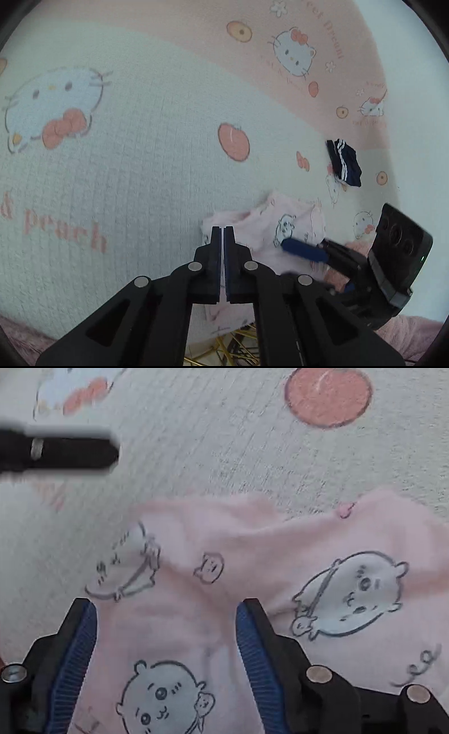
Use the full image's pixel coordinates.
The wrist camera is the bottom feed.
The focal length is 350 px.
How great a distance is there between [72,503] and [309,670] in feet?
0.529

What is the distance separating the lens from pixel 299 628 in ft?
0.400

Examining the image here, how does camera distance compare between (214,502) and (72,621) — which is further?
(214,502)

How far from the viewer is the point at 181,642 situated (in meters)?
0.132

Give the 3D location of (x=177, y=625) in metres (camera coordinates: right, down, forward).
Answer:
(-0.018, 0.029, 0.135)

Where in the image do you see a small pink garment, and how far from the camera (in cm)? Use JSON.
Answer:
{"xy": [364, 539], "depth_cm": 12.4}

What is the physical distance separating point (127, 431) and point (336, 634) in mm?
159

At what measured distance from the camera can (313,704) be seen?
0.248ft

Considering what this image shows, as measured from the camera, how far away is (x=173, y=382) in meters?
0.198

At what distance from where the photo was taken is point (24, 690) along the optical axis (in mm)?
68

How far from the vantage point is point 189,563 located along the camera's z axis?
14.0 cm

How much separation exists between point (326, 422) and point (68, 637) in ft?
0.468

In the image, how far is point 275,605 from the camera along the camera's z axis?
12.7 cm

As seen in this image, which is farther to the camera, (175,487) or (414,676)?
(175,487)

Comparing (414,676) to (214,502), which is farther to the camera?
(214,502)

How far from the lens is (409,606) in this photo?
0.112 metres

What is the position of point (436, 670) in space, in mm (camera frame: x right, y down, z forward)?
(74, 41, 100)

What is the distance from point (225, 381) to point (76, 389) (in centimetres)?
12.8
